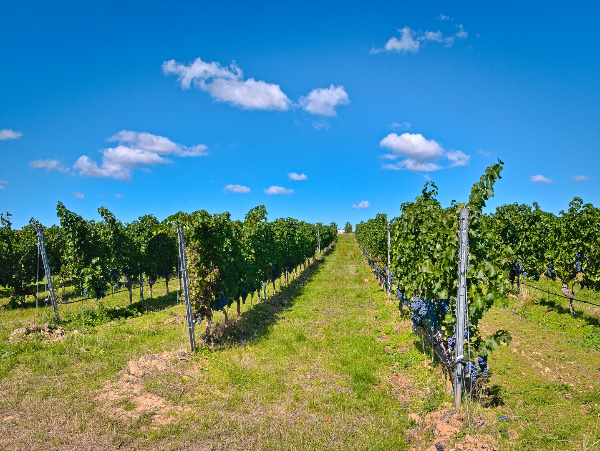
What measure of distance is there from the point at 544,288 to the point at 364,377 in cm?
1172

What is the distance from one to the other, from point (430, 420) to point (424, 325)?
2631mm

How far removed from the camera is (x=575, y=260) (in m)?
9.77

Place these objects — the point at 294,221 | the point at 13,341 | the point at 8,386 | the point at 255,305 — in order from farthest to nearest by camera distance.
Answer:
the point at 294,221 → the point at 255,305 → the point at 13,341 → the point at 8,386

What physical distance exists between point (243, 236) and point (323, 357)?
18.6 feet

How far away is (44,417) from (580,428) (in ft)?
26.5

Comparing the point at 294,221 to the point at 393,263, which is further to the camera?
the point at 294,221

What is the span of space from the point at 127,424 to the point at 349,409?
351 cm

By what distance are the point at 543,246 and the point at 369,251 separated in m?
9.15

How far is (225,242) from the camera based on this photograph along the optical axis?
9.09m

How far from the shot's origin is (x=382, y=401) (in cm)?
528

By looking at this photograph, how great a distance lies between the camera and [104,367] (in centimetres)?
660

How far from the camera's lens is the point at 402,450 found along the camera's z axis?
13.6ft

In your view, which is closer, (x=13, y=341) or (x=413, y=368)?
(x=413, y=368)

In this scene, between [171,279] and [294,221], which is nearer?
[171,279]

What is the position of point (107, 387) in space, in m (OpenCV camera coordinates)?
(-3.67, 3.10, 5.82)

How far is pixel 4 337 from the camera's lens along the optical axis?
8.22 meters

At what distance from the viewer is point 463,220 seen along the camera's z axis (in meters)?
4.46

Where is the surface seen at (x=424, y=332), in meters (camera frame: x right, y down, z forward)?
(3.24, 2.77, 7.91)

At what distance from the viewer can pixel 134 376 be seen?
6.25 m

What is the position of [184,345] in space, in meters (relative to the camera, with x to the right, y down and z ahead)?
(-2.89, 3.01, 7.62)

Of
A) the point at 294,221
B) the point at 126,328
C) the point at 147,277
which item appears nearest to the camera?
the point at 126,328

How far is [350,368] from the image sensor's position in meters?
6.59
